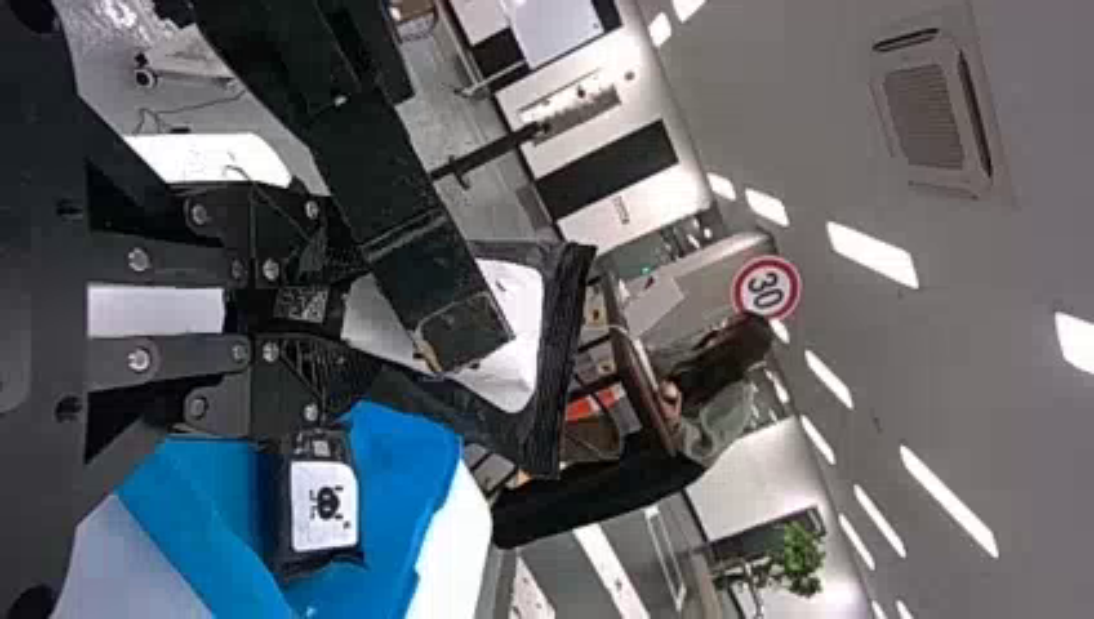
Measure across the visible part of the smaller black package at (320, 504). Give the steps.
Actual size ≈ 6.7 cm
Edges: (270, 506), (357, 503)
Size in pixels = √((357 - 270)² + (506 - 503)²) = 87 px
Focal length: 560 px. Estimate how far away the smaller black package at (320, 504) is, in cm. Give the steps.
Depth = focal length · actual size / size in pixels = 560 · 6.7 / 87 = 43.1 cm
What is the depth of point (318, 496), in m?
0.43
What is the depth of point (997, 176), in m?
2.54
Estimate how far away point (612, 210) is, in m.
7.02
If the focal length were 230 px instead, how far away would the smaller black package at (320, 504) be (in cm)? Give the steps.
Depth = focal length · actual size / size in pixels = 230 · 6.7 / 87 = 17.7 cm
